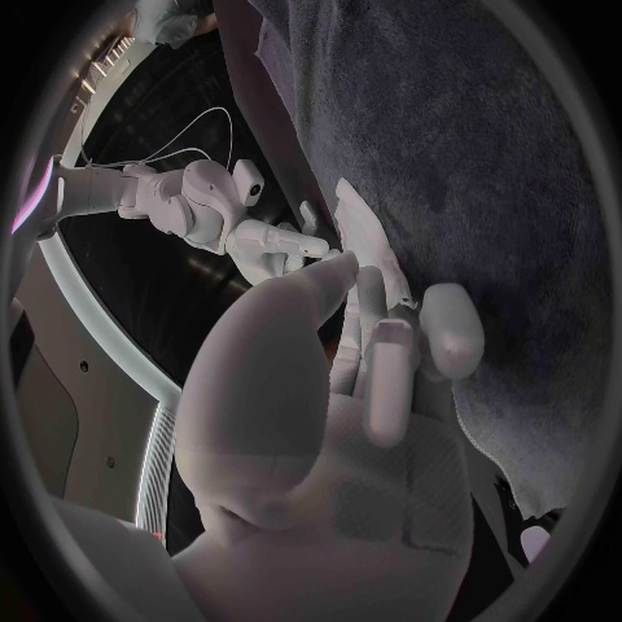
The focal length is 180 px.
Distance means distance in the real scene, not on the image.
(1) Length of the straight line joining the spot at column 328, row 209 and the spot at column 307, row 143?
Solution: 0.090 metres
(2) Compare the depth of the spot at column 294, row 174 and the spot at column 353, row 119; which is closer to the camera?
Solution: the spot at column 353, row 119
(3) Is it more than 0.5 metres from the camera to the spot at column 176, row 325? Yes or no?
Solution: yes
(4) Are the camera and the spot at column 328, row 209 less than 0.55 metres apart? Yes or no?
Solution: yes
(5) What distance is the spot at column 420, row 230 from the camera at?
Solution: 0.087 metres
